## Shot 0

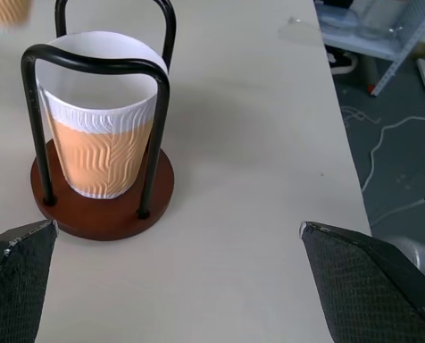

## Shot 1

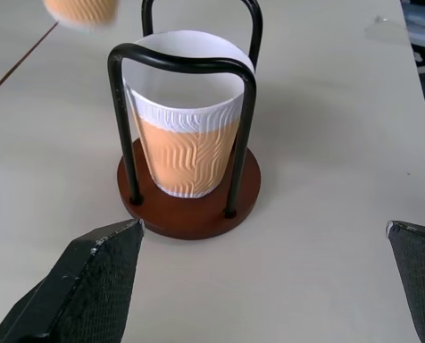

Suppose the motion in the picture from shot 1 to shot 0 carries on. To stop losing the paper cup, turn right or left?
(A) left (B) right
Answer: (A)
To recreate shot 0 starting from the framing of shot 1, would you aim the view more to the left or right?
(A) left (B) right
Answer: (B)
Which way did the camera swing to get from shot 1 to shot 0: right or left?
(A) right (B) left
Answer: (A)
